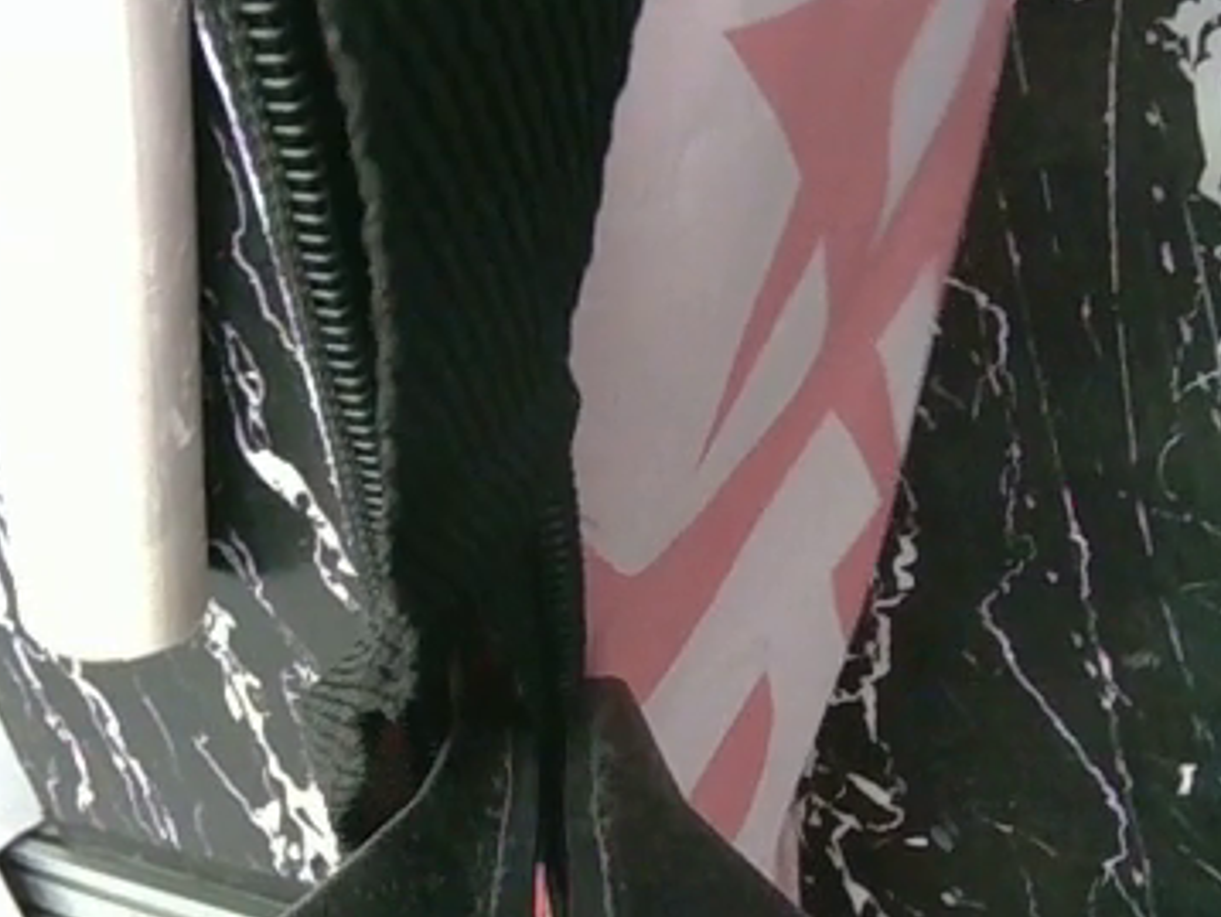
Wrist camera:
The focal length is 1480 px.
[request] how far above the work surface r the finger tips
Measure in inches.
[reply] 7.0
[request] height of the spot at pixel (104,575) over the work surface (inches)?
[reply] 2.0
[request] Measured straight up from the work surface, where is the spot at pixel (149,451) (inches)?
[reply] 1.4
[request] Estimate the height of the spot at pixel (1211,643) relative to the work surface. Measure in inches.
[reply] 0.0
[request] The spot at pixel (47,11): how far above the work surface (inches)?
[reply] 2.0
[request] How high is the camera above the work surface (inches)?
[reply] 10.4
